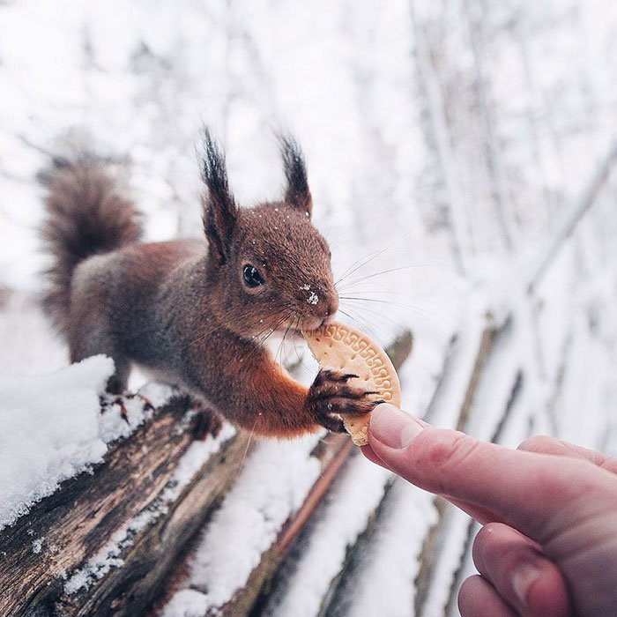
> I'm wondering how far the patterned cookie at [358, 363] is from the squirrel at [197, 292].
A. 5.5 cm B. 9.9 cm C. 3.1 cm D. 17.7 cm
B. 9.9 cm
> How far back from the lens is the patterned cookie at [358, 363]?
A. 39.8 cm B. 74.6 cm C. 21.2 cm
C. 21.2 cm
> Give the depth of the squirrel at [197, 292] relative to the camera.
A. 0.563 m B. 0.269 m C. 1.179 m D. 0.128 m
B. 0.269 m
